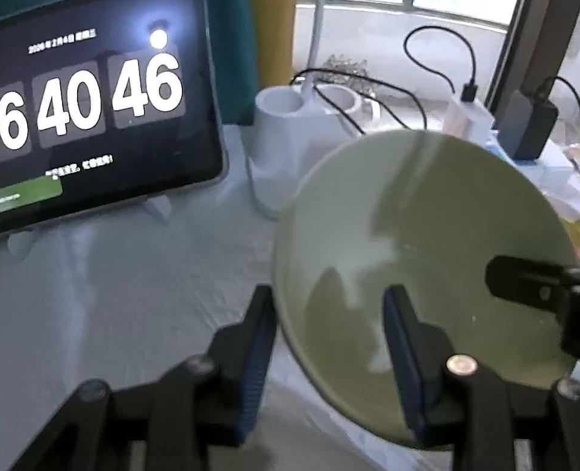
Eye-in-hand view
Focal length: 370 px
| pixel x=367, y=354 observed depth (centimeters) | 15.0 |
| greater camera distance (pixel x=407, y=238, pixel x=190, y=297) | pixel x=190, y=297 |
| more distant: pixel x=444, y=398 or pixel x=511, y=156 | pixel x=511, y=156 |
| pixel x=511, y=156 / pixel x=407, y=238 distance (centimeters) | 24.1 |
